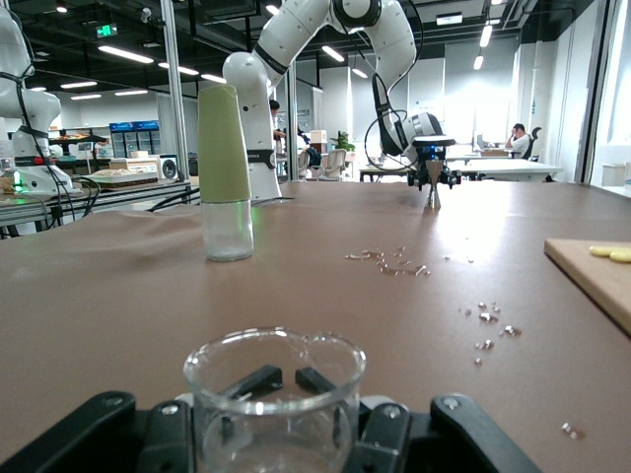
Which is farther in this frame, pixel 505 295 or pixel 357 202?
pixel 357 202

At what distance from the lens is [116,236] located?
26.25 inches

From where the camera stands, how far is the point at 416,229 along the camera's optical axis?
2.362ft

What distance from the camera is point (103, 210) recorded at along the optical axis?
155.6 centimetres

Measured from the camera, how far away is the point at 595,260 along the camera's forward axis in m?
0.440

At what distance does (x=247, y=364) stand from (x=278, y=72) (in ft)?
3.449

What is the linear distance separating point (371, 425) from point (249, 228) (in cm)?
46.6

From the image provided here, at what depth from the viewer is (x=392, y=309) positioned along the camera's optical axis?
36.6 cm

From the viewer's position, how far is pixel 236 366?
0.135 metres

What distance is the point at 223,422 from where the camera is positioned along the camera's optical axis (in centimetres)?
10.6

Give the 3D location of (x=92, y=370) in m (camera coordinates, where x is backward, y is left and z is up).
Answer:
(-0.274, 0.164, -0.096)

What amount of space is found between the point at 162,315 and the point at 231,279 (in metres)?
0.113

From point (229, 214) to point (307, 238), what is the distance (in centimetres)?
17.3

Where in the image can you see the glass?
(273, 398)

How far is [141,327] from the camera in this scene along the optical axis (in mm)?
340

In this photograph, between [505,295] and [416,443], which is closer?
[416,443]

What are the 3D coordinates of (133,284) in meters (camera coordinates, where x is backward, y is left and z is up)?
(-0.451, 0.219, -0.055)

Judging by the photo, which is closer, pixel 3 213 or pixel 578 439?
pixel 578 439
